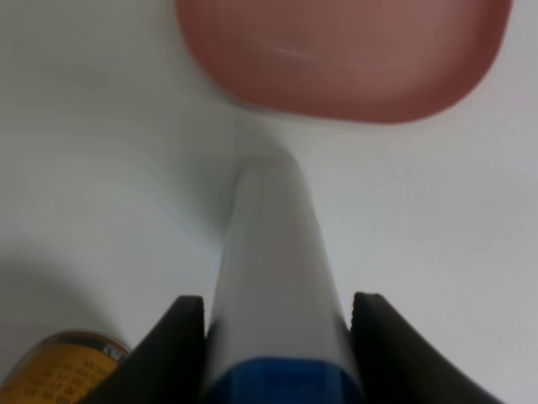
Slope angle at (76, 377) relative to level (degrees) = 86
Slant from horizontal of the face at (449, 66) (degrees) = 17
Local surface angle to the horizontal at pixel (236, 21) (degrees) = 11
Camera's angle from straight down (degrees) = 9
